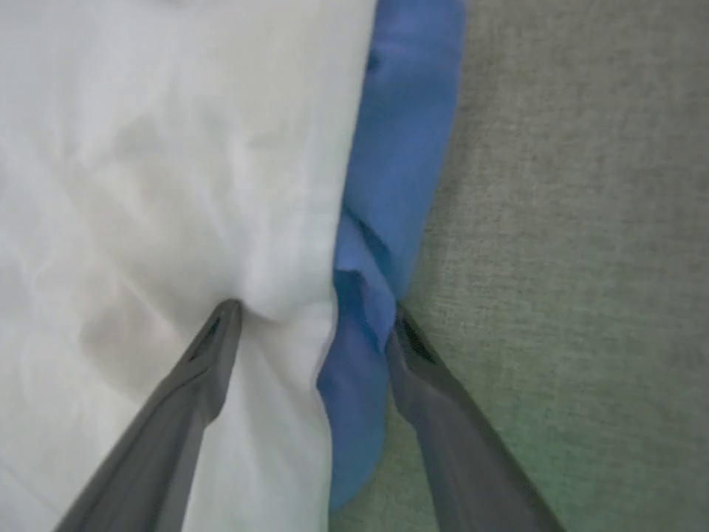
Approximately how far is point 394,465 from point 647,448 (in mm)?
60

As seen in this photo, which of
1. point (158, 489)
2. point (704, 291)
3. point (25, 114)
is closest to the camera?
point (158, 489)

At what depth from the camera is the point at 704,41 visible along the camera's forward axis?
9.2 cm

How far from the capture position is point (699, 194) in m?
0.090

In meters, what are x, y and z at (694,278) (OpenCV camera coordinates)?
(0.077, 0.003, 0.089)

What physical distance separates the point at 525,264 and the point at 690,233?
0.036 m

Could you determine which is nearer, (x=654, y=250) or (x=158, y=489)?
(x=158, y=489)

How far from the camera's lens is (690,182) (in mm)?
90

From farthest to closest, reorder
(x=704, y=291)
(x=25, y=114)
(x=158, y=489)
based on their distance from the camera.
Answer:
(x=25, y=114) → (x=704, y=291) → (x=158, y=489)

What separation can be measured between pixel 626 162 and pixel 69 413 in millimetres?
211

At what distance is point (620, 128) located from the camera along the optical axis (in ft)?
0.306

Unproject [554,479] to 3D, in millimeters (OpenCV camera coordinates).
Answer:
(48, 52, 93)

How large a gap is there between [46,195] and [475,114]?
0.540 feet

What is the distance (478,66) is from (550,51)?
0.017 meters

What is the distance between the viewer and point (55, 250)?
13.7 centimetres

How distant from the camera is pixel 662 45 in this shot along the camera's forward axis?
9.3 cm

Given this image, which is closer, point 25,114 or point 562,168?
point 562,168

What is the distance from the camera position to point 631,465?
90 mm

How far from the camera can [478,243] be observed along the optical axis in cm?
9.6

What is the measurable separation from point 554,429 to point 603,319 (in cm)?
2.9

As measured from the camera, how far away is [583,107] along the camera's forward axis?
0.095 m

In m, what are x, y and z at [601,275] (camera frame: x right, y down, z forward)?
(0.058, 0.002, 0.092)
